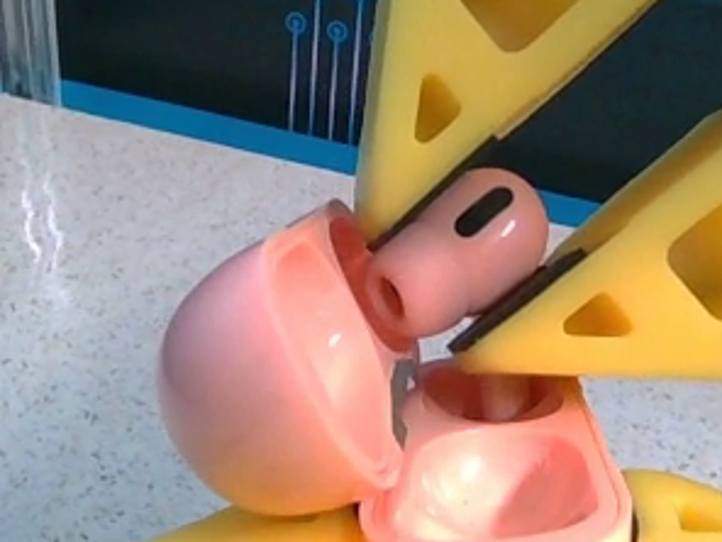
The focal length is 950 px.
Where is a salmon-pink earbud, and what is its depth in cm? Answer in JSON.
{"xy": [481, 233], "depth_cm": 9.9}
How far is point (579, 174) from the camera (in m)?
0.764
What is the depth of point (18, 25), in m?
0.821
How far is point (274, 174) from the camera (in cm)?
72.6
